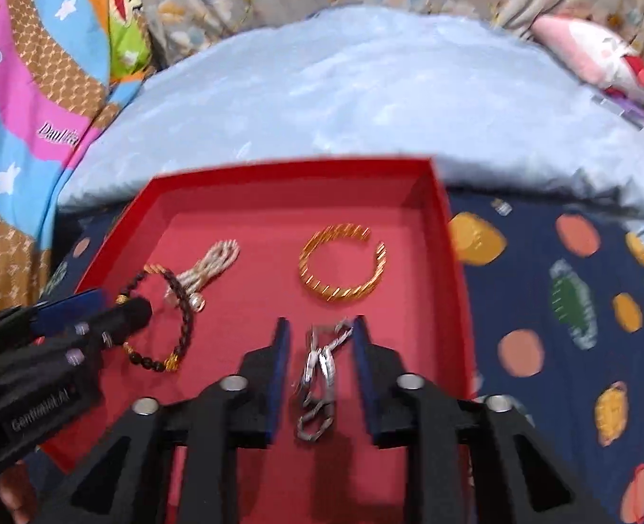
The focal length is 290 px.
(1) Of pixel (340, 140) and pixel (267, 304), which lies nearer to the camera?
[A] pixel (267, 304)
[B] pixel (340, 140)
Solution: A
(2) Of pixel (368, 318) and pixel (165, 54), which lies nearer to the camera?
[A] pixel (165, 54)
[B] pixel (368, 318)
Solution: B
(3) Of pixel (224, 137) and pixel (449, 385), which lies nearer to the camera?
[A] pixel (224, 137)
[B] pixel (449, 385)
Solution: B
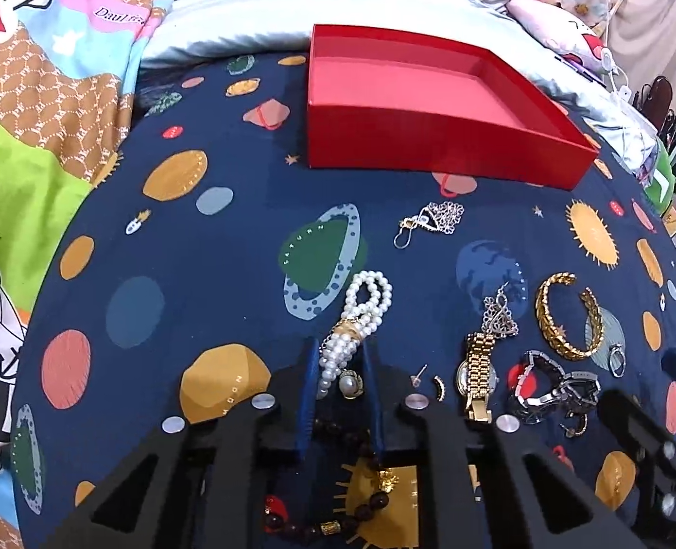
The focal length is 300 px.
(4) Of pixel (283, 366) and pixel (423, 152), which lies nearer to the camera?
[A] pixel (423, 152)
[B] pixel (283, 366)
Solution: B
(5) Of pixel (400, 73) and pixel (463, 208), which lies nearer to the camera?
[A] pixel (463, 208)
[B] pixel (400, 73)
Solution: A
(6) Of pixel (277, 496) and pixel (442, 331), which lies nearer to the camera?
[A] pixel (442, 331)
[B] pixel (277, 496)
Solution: B
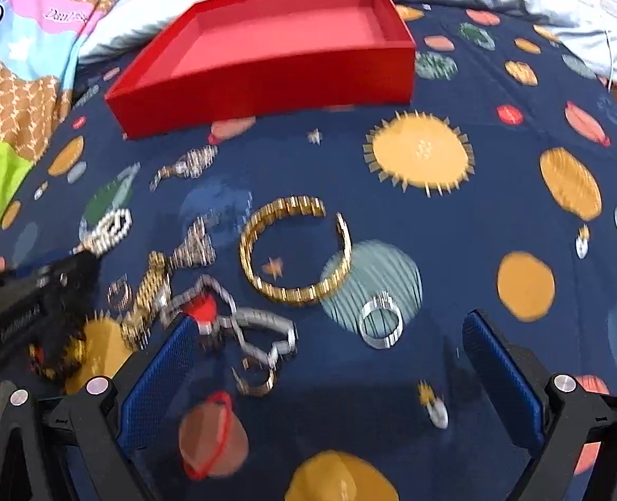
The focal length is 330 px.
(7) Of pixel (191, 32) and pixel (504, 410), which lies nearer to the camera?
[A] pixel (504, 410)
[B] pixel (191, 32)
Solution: A
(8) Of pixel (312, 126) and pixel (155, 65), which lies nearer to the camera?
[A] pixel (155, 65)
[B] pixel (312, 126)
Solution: B
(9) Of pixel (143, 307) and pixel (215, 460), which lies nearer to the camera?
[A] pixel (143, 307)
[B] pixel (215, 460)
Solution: B
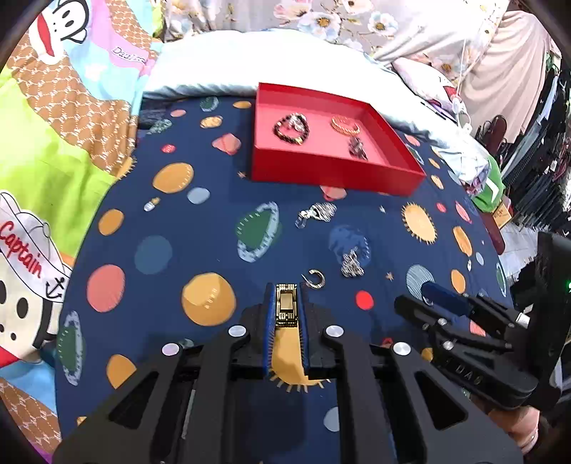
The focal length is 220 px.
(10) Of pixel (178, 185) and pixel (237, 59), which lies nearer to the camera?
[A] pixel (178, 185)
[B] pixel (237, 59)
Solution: A
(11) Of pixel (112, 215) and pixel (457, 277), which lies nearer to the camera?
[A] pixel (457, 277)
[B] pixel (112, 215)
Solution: B
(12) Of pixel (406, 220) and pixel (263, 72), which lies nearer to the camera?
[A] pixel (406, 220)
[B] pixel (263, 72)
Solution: A
